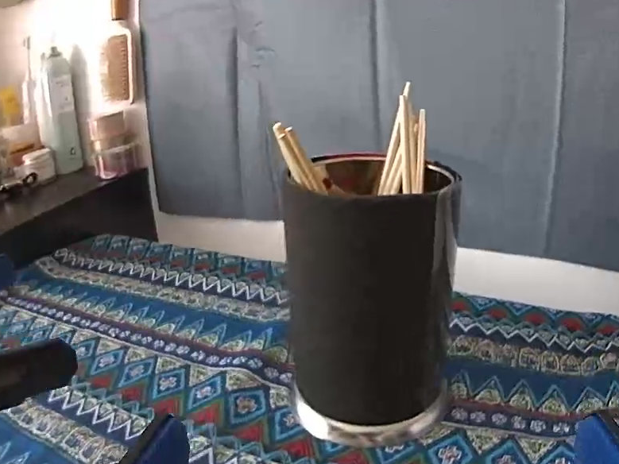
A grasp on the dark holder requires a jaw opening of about 9.4 centimetres.
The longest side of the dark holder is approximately 19.4 centimetres.
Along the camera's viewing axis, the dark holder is 25.6 centimetres out.
